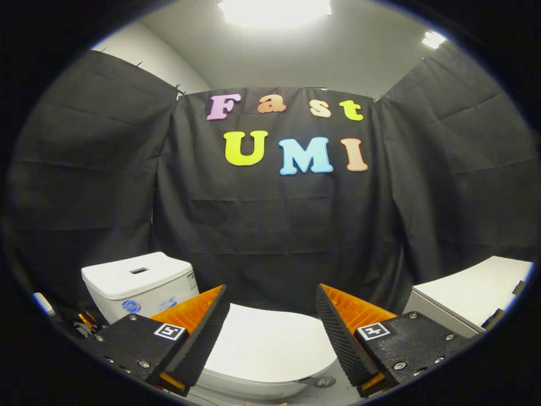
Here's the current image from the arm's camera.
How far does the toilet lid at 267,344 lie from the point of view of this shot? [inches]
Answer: Its depth is about 13.4 in.
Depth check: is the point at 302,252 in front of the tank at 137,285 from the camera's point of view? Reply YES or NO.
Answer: NO
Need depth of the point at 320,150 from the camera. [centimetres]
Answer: Roughly 120.7 cm from the viewpoint.
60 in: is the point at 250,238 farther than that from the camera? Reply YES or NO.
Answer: NO
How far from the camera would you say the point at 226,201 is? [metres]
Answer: Looks like 1.155 m.
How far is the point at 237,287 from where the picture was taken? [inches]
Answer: Around 42.6 in.
